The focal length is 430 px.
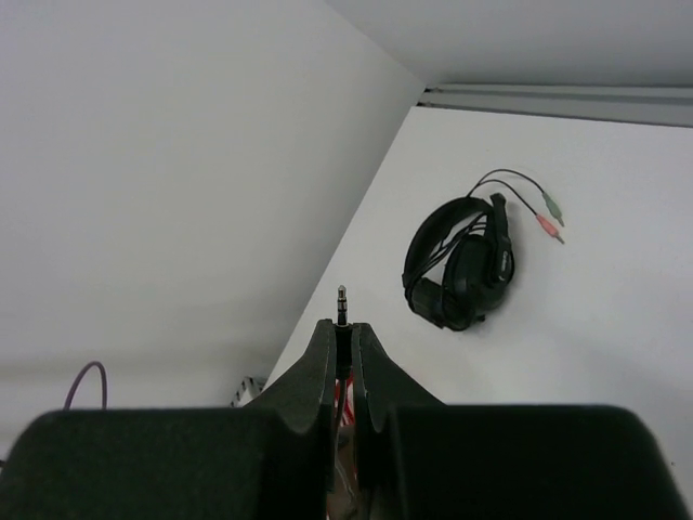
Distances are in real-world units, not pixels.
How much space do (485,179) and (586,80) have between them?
170 mm

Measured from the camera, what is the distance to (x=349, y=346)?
0.12 metres

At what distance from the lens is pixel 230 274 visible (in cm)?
90.8

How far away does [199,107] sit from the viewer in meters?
0.77

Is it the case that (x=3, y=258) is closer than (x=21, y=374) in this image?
Yes

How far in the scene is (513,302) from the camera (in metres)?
0.49

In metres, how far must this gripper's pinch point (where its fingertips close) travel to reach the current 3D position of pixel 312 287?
0.85

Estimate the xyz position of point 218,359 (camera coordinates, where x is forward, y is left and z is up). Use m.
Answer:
(0.968, 0.310, -0.214)

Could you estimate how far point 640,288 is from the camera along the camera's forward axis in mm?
384

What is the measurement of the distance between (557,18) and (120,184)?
71.9cm

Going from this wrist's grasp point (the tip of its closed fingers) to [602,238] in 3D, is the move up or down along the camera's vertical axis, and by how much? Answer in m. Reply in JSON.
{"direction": "up", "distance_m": 0.048}

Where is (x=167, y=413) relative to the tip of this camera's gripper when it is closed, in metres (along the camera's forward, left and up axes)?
(-0.115, 0.012, 0.010)

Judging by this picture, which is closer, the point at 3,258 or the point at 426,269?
the point at 426,269

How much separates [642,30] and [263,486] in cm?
53.5

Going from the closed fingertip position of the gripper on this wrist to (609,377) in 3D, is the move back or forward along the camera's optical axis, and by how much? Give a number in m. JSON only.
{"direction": "forward", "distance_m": 0.230}

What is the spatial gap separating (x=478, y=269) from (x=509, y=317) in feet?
0.24

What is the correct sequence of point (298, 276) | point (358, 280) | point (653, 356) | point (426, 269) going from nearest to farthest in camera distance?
point (653, 356) → point (426, 269) → point (358, 280) → point (298, 276)

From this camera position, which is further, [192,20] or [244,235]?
[244,235]

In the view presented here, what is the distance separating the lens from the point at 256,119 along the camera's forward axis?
818mm

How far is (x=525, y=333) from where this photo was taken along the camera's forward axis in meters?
0.46

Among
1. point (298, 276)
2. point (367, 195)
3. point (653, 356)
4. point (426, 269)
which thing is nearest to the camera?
point (653, 356)

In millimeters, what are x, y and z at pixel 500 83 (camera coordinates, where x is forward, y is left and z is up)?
(672, -232, 288)

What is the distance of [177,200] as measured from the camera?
81.2 centimetres

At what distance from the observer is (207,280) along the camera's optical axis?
89.2 centimetres

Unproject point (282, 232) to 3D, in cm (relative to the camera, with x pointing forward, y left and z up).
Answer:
(92.1, 15.6, 7.1)

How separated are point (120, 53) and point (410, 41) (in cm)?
48.7

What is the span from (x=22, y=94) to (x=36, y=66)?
0.05 meters
